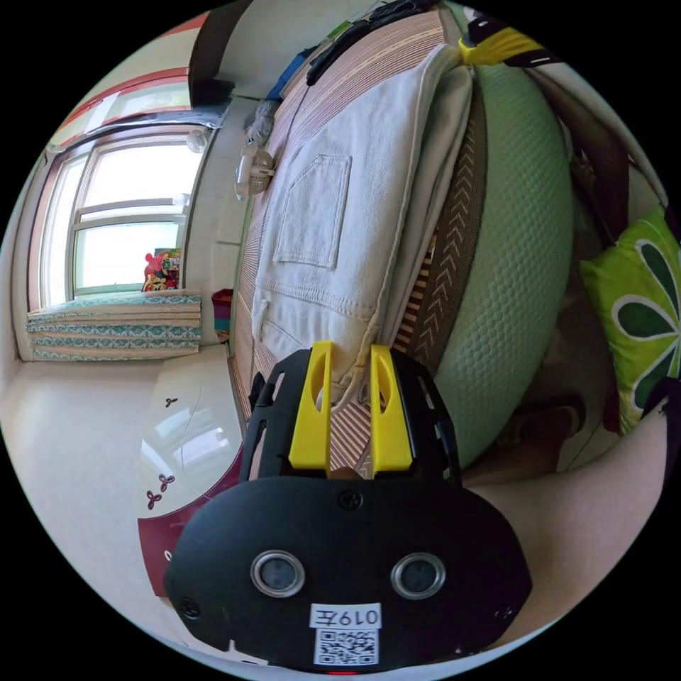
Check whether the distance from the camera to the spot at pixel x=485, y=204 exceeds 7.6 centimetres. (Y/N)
Y

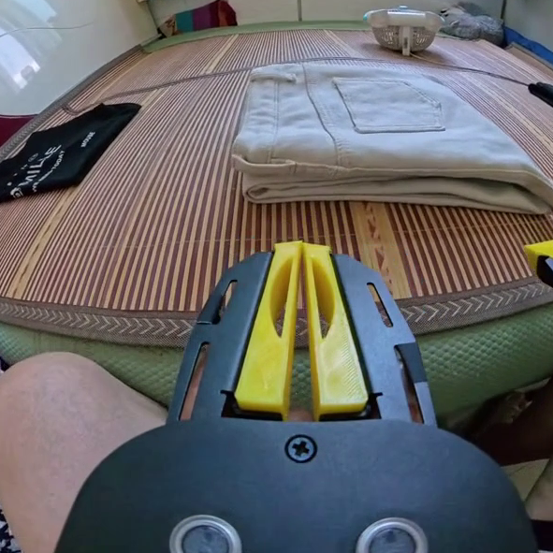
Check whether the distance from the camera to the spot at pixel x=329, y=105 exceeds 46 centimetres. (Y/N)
N

